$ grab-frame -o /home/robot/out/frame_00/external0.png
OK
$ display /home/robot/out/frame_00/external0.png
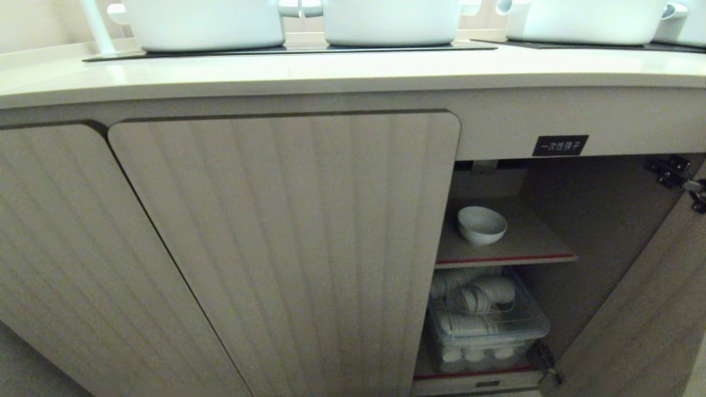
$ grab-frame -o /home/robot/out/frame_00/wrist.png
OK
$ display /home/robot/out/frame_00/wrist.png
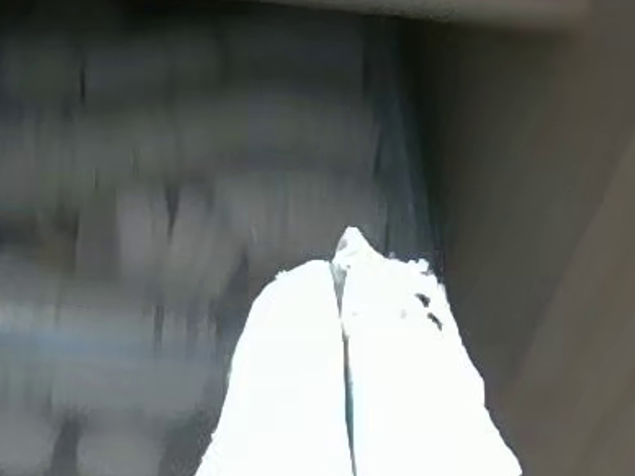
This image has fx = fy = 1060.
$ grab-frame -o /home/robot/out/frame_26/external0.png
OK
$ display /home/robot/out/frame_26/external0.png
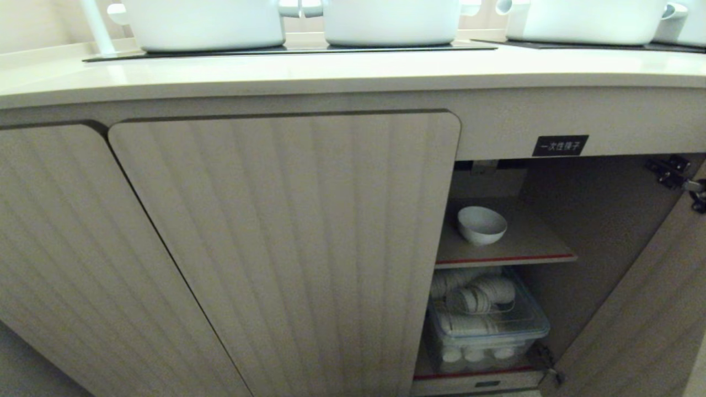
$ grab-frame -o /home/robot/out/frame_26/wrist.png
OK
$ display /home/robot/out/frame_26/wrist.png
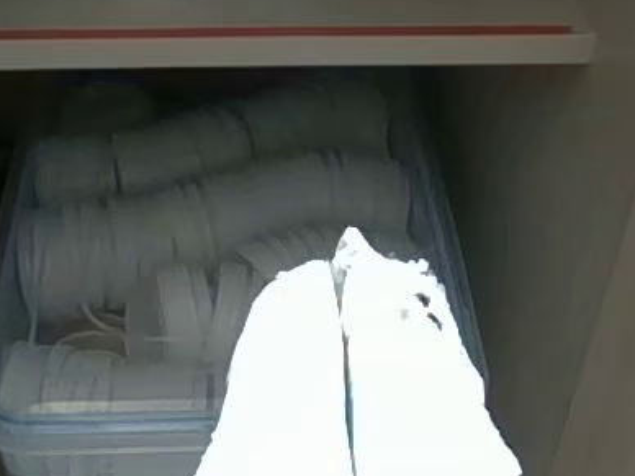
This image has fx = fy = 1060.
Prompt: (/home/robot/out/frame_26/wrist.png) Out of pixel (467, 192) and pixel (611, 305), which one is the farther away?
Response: Pixel (467, 192).

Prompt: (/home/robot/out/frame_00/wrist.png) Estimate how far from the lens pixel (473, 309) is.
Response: About 63.4 cm.

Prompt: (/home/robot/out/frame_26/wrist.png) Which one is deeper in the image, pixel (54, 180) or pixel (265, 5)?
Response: Pixel (54, 180).

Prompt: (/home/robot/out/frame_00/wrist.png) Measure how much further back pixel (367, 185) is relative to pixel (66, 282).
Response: About 10.9 cm.

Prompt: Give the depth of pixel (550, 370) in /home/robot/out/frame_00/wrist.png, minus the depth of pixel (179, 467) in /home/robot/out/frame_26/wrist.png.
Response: -8.1 cm.

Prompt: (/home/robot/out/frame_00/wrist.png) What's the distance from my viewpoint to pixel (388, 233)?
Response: About 69.5 cm.

